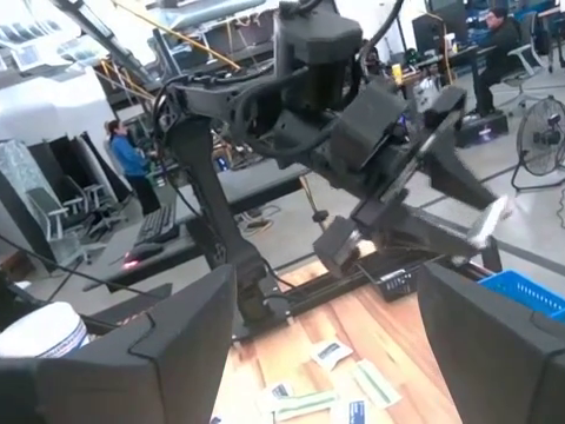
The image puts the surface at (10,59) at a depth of 450 centimeters.
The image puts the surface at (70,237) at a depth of 485 centimeters.
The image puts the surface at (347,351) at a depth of 59 centimeters.
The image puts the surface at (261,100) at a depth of 35 centimeters.
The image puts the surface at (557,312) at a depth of 44 centimeters.
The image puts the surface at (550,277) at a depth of 180 centimeters.
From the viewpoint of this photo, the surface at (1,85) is 476 centimeters away.
